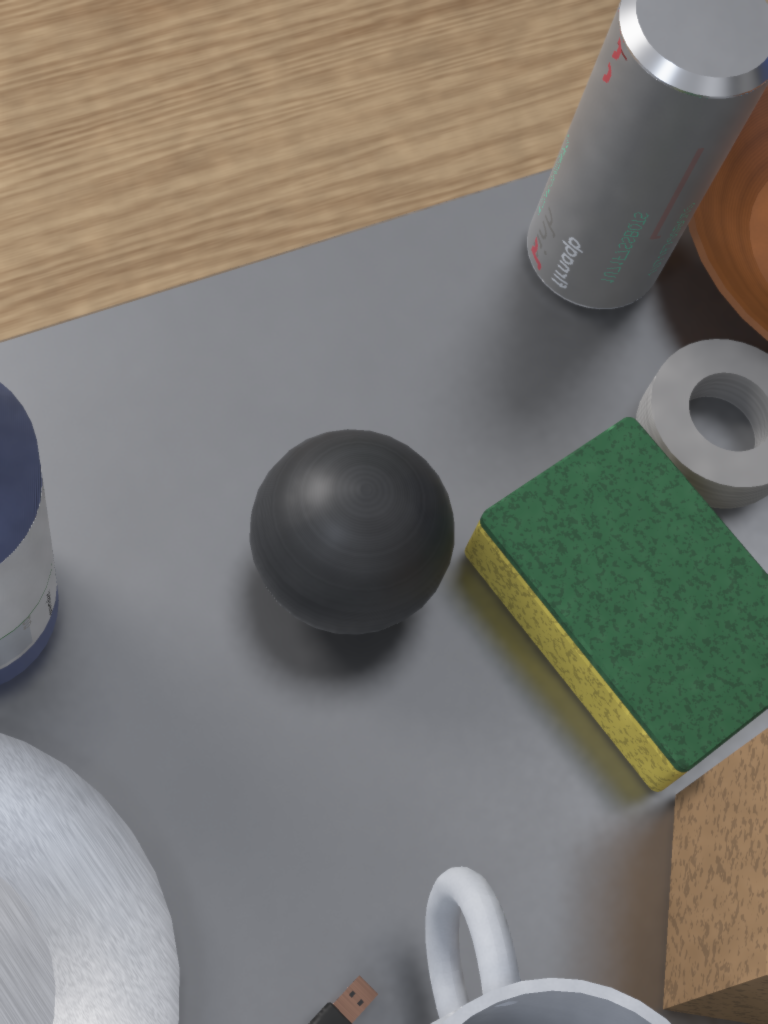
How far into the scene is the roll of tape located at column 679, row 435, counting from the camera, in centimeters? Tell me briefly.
Roughly 54.9 cm from the viewpoint.

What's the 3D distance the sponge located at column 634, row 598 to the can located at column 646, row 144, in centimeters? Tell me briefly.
About 14.7 cm.

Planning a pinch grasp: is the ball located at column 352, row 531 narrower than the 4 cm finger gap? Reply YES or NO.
NO

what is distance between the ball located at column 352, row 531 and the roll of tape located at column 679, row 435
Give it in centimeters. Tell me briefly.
It comes to 14.5 cm.

